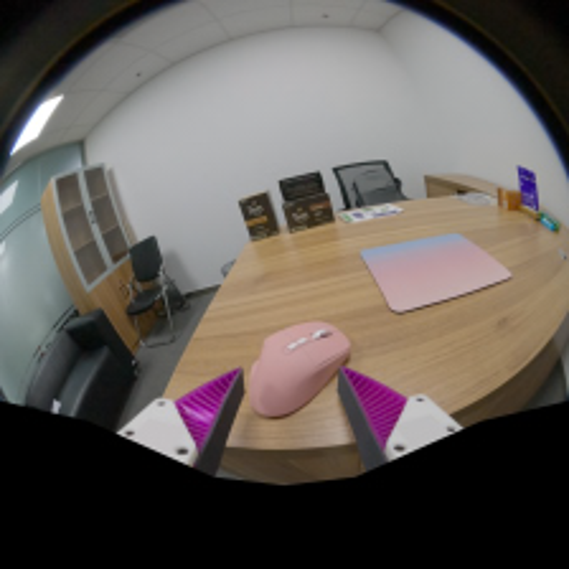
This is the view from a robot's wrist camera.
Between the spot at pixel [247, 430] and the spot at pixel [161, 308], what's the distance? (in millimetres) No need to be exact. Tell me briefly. About 2387 mm.
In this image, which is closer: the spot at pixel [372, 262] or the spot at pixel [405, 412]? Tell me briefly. the spot at pixel [405, 412]
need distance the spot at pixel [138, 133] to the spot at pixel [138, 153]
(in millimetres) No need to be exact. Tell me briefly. Straight line: 243 mm.
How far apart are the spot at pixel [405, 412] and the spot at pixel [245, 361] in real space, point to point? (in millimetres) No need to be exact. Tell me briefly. 221 mm
